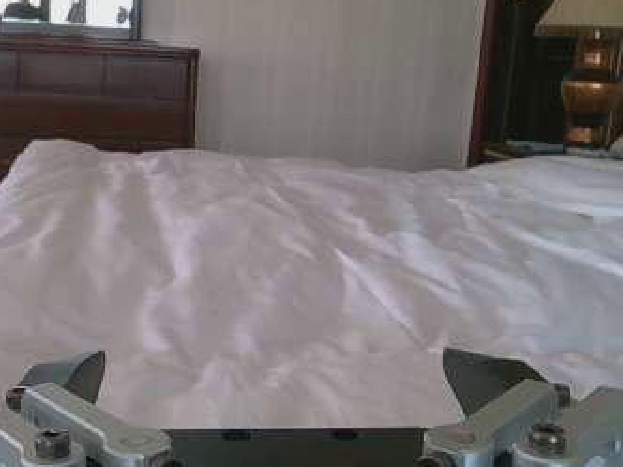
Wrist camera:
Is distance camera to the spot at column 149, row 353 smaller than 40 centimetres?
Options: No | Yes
No
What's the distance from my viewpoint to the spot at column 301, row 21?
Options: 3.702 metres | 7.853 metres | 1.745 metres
3.702 metres
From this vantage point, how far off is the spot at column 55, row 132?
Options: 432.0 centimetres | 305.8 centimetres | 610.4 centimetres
305.8 centimetres
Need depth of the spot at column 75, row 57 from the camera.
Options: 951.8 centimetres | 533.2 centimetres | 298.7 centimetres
298.7 centimetres
